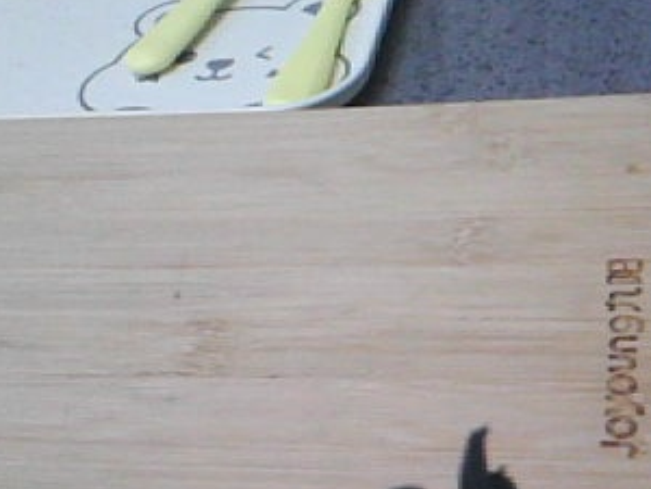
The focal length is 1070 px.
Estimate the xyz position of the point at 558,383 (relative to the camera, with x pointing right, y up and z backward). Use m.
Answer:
(0.060, -0.036, -0.271)

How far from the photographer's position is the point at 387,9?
1.482 feet

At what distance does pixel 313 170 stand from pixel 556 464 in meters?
0.15

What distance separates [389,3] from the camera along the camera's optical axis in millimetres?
457

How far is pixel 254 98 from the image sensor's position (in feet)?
1.42

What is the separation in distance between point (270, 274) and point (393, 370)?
2.34 inches

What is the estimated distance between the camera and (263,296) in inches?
12.66

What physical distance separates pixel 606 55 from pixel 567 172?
97mm

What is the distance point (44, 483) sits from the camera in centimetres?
28.6

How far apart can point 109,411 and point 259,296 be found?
5.4cm

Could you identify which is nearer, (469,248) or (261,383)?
(261,383)

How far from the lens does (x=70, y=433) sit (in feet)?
0.97

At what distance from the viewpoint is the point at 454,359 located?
0.28 m

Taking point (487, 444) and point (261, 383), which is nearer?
point (487, 444)

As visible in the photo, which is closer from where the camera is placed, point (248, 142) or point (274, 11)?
point (248, 142)

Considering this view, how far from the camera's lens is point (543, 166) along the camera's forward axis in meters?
0.34

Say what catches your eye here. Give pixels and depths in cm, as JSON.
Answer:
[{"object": "large white rectangular tray", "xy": [29, 3], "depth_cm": 53.5}]

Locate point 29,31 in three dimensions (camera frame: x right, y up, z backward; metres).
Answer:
(-0.135, 0.097, -0.514)
